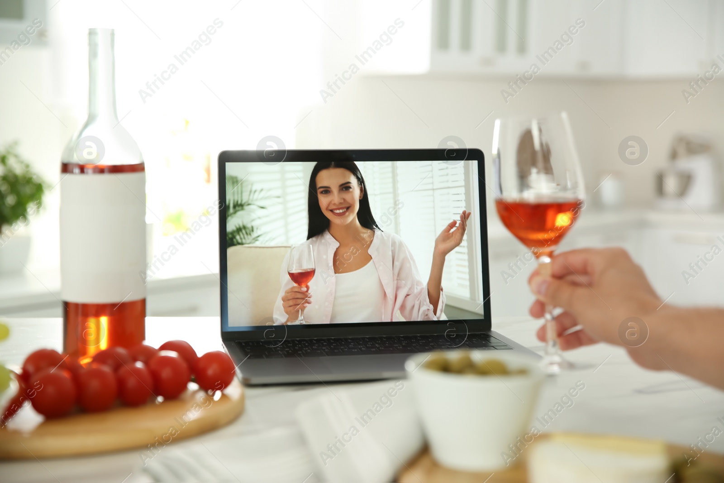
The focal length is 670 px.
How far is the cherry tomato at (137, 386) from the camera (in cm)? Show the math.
Edges: (136, 361), (136, 406)
Physical span ≈ 4.1 cm
Span in pixels = 406 - 361 = 45 px
Depth = focal length * physical span / span in pixels = 670 * 4.1 / 45 = 61.0 cm
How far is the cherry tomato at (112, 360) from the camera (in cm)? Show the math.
Edges: (91, 361), (132, 361)
Physical span ≈ 4.0 cm
Span in pixels = 132 - 91 = 41 px
Depth = focal length * physical span / span in pixels = 670 * 4.0 / 41 = 65.4 cm
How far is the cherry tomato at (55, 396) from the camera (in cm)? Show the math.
Edges: (52, 367), (52, 418)
Physical span ≈ 4.4 cm
Span in pixels = 418 - 367 = 51 px
Depth = focal length * physical span / span in pixels = 670 * 4.4 / 51 = 57.8 cm
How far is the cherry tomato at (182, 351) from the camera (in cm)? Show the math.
Edges: (158, 347), (193, 370)
Physical span ≈ 4.3 cm
Span in pixels = sqrt((193 - 158)^2 + (370 - 347)^2) = 42 px
Depth = focal length * physical span / span in pixels = 670 * 4.3 / 42 = 68.6 cm
